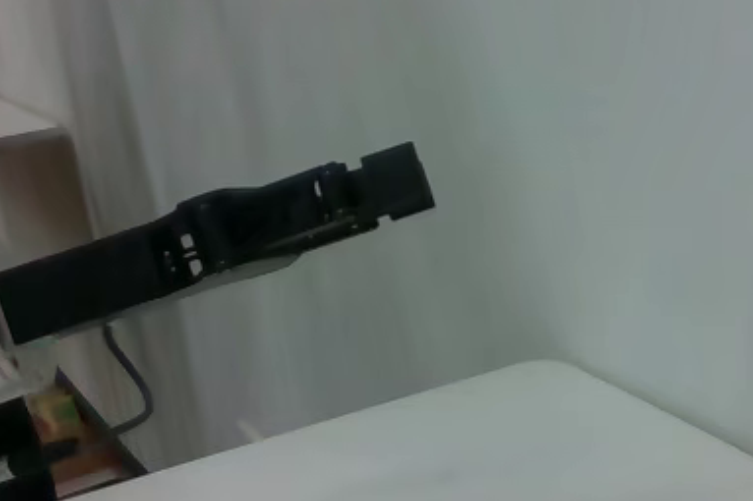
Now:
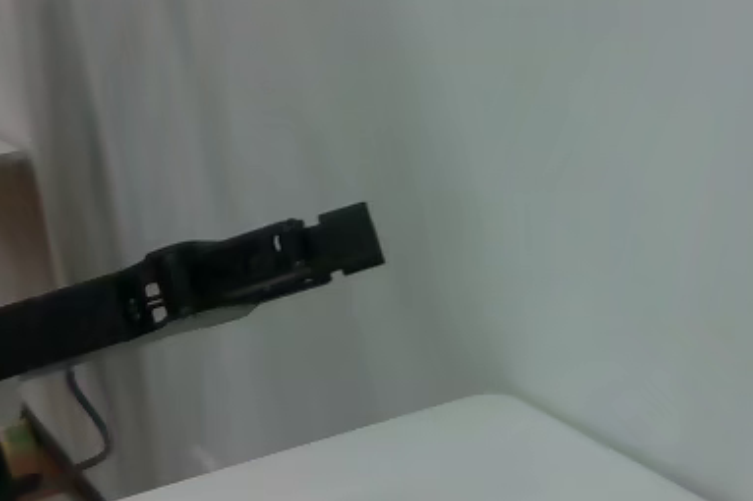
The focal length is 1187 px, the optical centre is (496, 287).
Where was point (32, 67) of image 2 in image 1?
[67, 38]
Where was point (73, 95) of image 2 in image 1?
[108, 65]
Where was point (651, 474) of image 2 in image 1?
[714, 441]
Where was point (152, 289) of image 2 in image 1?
[187, 241]
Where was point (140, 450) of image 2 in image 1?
[183, 424]
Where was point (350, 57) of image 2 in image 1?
[390, 13]
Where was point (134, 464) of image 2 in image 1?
[177, 438]
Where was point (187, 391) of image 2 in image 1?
[229, 364]
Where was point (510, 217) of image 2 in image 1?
[560, 174]
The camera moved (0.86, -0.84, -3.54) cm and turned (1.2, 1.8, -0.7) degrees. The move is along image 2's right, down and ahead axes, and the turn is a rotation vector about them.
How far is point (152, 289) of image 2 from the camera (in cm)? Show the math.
Match in image 1: (187, 241)
Lens distortion: small
Corrected for the turn = (187, 241) rotated by (-1.2, -1.8, 0.7) degrees = (147, 262)
Disparity in y = 262 - 289 = -27 px
Pixels from centre = 262 - 287 = -25 px
Depth = (focal length * move down - pixels from centre * move ahead) / disparity = (1187 * (-0.84) - (-25) * (-3.54)) / (-27) = (-997.08 - 88.5) / (-27) = -1085.58 / (-27) = 40.2 cm
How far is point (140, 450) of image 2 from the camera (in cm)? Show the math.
Match in image 1: (183, 424)
Lens distortion: small
Corrected for the turn = (183, 424) rotated by (-1.2, -1.8, 0.7) degrees = (140, 446)
Disparity in y = 446 - 450 = -4 px, too small to triangulate
Estimated depth ≈ 172.5 cm
